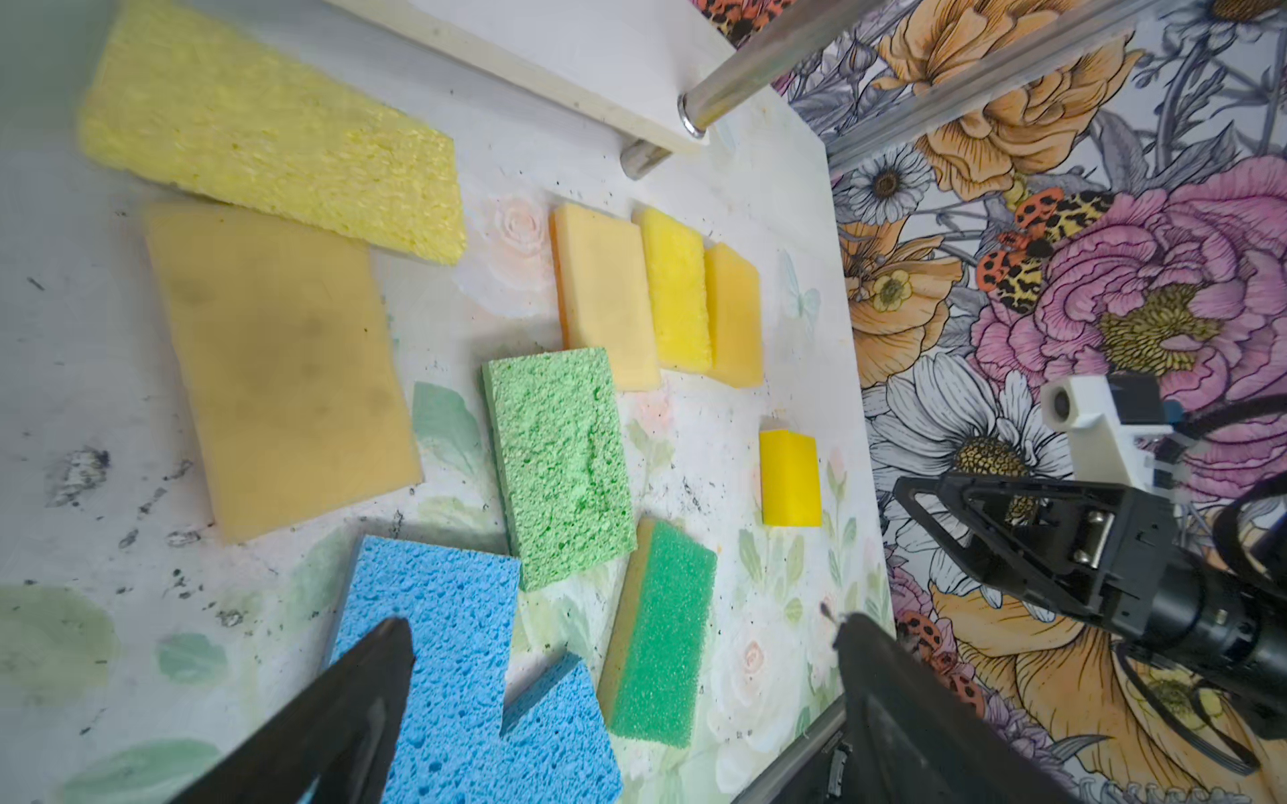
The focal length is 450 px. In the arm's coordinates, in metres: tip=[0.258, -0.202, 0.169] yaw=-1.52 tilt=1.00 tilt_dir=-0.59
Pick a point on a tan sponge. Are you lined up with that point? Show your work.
Tan sponge: pixel (279, 363)
Where the gripper would land if lowered vertically: (393, 586)
Gap right in the picture ≈ -0.054 m
Gap up in the picture ≈ 0.080 m
Picture right, in the arm's axes = (cos(yaw), sin(yaw)) = (cos(-1.52), sin(-1.52)) = (0.051, -0.999)
Picture up, in the arm's axes = (-sin(yaw), cos(yaw)) = (0.999, 0.051)
Move = gap right × picture right + gap up × picture up = -0.054 × (0.051, -0.999) + 0.080 × (0.999, 0.051) = (0.077, 0.058) m
Target = tip + move = (0.258, -0.202) + (0.077, 0.058) = (0.335, -0.144) m
Distance to move = √(0.077² + 0.058²) = 0.096 m
Lined up (within 0.02 m)? 0.096 ≥ 0.02, so no
